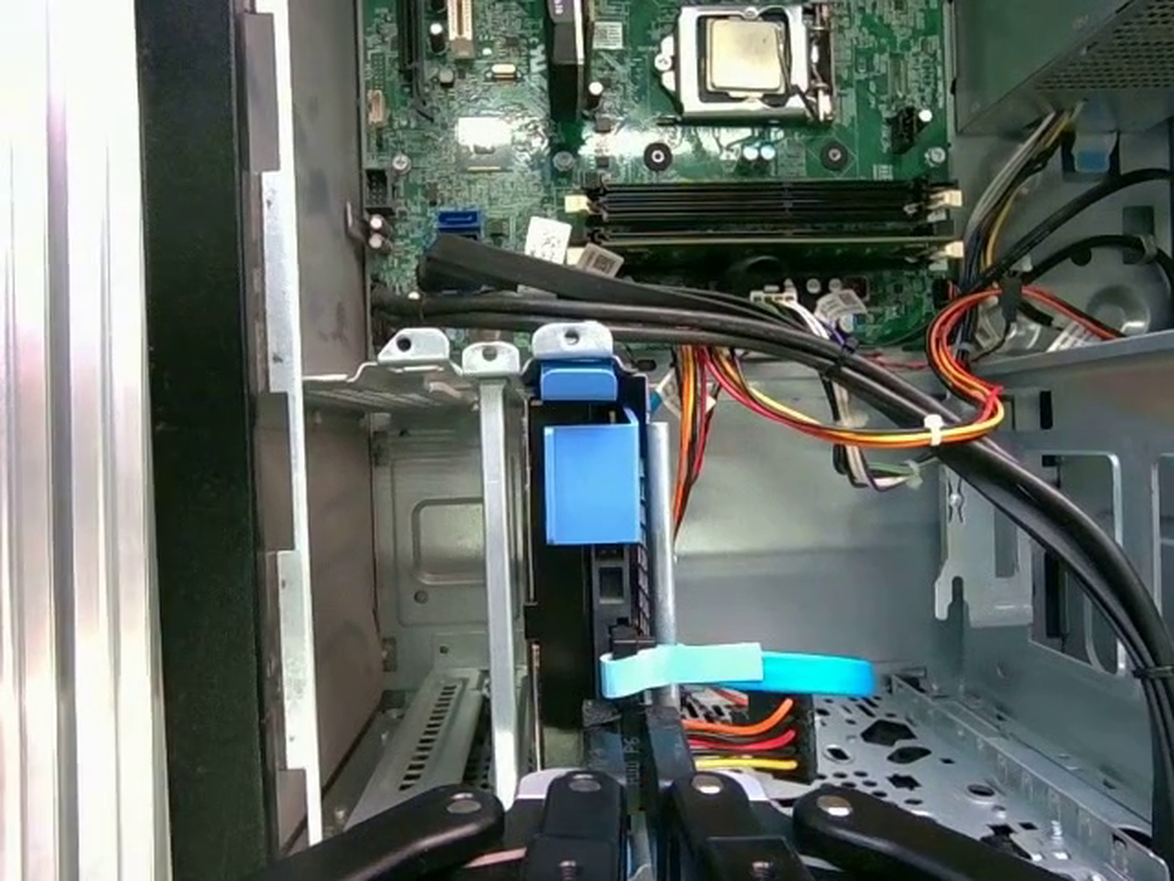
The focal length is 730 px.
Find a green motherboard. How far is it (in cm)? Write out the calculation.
Position in the image: (470, 138)
Endpoints: (365, 148), (947, 137)
Apparent size = √((947 - 365)² + (148 - 137)²) = 582 px
Real size ≈ 24.5 cm
Distance from the camera = focal length × real size / apparent size = 730 × 24.5 / 582 = 30.7 cm
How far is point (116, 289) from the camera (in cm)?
30.6
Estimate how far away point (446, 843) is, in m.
0.10
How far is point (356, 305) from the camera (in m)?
0.28
